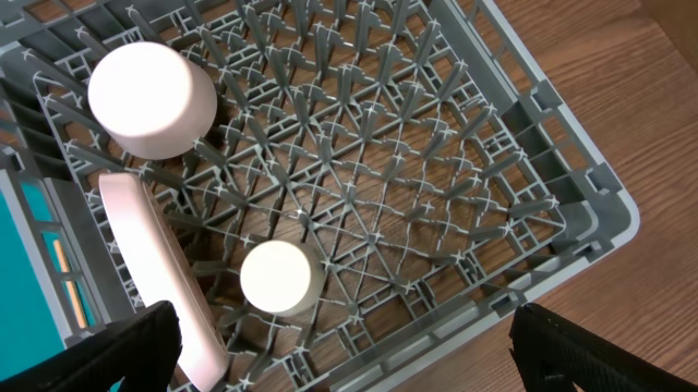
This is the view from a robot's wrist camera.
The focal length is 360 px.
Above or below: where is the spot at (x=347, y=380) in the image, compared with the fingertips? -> Below
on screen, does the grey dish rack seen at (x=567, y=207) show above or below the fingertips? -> Above
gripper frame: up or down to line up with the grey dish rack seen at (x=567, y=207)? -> Down
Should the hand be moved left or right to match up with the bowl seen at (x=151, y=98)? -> Left
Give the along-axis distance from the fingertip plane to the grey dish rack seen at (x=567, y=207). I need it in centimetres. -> 27.2 centimetres
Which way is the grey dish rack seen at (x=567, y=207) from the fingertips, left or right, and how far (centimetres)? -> Right: 23.9 centimetres
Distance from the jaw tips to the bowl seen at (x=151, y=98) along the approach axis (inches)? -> 10.5 inches
